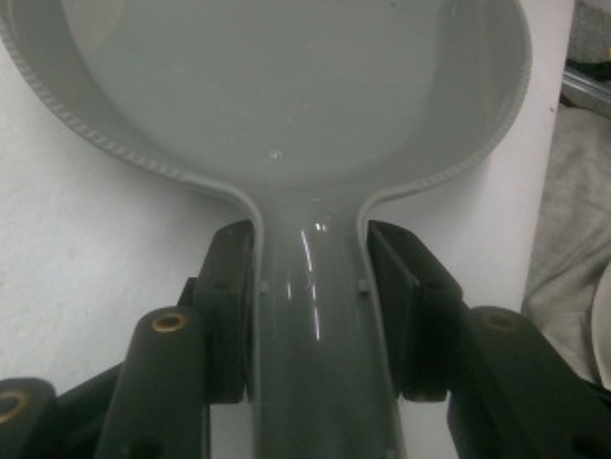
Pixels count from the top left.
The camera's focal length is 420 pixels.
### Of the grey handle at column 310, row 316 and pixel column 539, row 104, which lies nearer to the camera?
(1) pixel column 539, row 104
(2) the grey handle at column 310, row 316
2

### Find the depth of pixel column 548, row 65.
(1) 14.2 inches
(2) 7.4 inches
2

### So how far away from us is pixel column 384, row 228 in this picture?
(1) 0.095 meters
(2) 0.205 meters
1

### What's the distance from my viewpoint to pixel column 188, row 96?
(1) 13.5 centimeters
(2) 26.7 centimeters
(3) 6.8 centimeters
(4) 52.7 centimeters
1

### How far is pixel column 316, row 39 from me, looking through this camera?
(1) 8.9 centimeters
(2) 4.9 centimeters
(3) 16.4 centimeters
3

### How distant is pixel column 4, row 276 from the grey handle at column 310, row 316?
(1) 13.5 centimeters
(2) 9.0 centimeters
2

